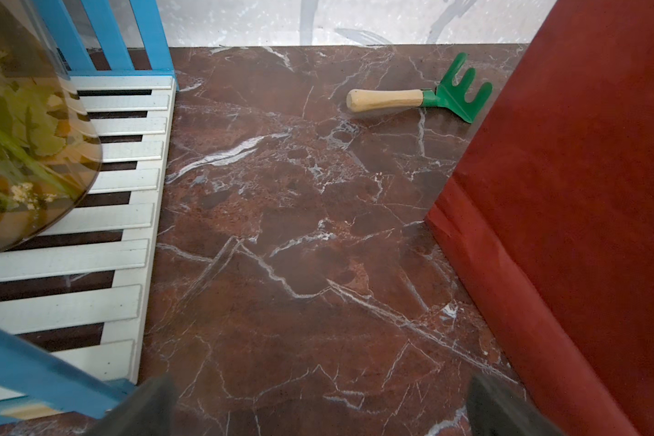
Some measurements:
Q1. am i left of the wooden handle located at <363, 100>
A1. Yes

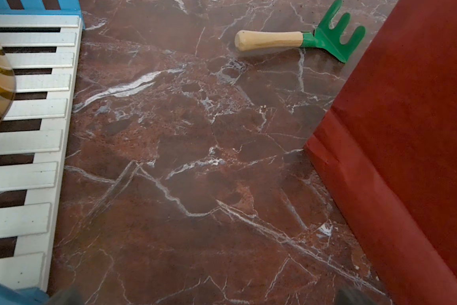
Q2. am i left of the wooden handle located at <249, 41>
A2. Yes

